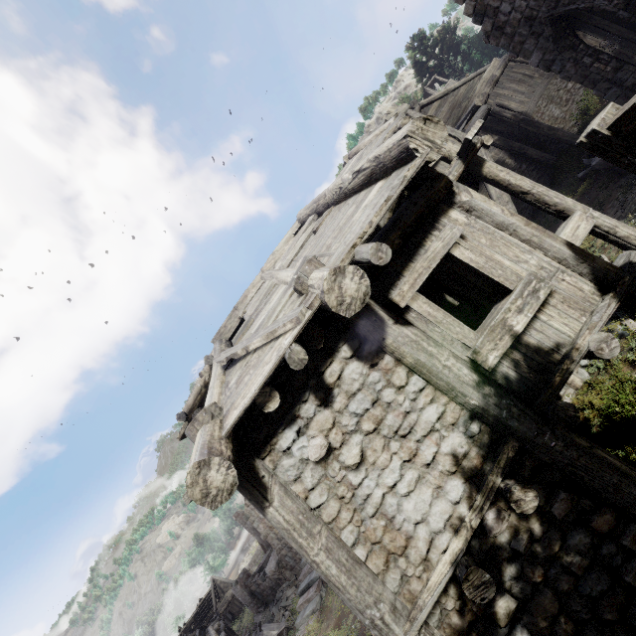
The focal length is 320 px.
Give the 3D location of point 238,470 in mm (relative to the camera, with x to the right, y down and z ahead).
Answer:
(-911, 1737, 3621)

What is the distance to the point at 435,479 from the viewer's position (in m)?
3.76

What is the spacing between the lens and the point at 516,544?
345cm

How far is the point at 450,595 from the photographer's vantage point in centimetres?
349

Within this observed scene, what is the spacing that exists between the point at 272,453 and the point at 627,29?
52.7ft

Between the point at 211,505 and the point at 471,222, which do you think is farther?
the point at 471,222

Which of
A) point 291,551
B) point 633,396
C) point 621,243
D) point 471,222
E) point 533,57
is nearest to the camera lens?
point 471,222

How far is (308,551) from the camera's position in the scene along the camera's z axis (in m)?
3.70

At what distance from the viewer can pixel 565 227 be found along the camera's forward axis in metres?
6.51

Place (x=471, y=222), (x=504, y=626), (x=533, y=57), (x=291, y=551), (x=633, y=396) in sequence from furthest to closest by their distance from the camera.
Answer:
1. (x=291, y=551)
2. (x=533, y=57)
3. (x=633, y=396)
4. (x=471, y=222)
5. (x=504, y=626)

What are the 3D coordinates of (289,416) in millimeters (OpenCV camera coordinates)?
(-372, 1300, 4180)

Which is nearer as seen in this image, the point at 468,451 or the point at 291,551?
the point at 468,451

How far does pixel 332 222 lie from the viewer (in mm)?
6090

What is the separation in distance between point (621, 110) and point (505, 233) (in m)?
1.60

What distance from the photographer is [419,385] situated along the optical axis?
3992 mm

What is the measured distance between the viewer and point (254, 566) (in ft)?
201

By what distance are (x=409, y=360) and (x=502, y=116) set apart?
17150 millimetres

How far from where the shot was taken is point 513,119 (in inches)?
598

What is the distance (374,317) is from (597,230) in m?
5.84

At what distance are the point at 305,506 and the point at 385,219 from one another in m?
5.64

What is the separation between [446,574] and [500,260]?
3.77m

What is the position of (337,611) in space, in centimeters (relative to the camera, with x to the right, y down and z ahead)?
(99, 1501, 1625)

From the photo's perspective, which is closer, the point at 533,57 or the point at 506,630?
the point at 506,630
